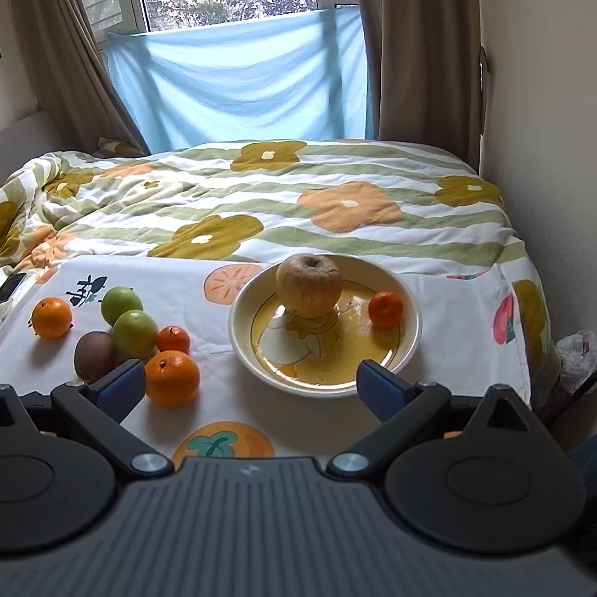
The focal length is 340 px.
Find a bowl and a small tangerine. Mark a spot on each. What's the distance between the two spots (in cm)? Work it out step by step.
Bowl: at (244, 340), depth ~ 34.9 cm
Small tangerine: at (385, 309), depth ~ 33.2 cm
Gap in the image plane ~ 14.8 cm
Depth gap = 34.9 - 33.2 = 1.7 cm
Straight-line distance = sqrt(gap in the image plane**2 + depth gap**2) = sqrt(14.8**2 + 1.7**2) = 14.9 cm
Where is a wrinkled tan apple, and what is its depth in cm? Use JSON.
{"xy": [309, 286], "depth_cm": 33.6}
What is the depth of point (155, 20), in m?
1.297
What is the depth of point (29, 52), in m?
1.264
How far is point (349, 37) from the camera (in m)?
1.191
